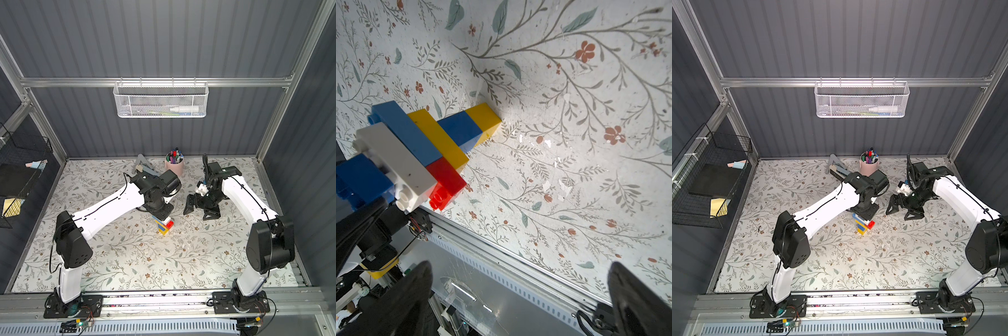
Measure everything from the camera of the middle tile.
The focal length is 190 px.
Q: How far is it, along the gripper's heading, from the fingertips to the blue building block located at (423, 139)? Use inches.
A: 3.3 in.
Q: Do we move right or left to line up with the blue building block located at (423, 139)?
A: Left.
